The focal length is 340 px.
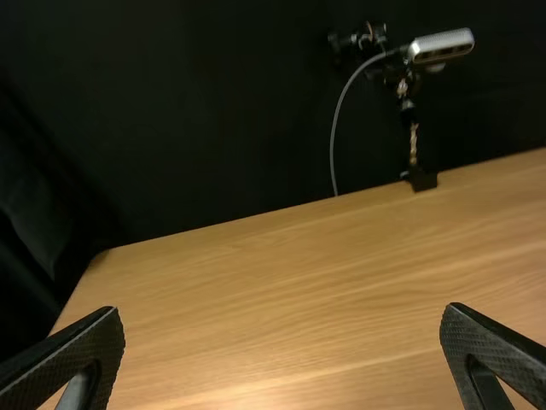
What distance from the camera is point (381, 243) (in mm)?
533

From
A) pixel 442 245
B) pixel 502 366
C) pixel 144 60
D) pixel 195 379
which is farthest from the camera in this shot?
pixel 144 60

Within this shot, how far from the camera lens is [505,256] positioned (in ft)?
1.51

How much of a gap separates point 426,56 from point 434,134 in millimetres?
322

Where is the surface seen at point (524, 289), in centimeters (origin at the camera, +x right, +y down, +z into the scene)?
(31.2, 10.8, 41.5)

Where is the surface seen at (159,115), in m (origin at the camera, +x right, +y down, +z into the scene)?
(-0.228, -0.171, 0.649)

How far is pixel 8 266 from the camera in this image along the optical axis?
2.022 feet

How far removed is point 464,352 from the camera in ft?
0.23

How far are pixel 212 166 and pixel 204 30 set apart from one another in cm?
26.3

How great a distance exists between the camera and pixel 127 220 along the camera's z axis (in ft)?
2.52

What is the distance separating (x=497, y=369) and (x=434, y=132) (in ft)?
2.49

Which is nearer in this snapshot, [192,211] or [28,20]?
[28,20]

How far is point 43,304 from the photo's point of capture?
661 millimetres

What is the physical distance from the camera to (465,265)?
46.5 centimetres

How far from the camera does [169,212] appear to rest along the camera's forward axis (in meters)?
0.76

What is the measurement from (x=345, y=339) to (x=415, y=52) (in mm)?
386

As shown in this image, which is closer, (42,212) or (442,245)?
(442,245)
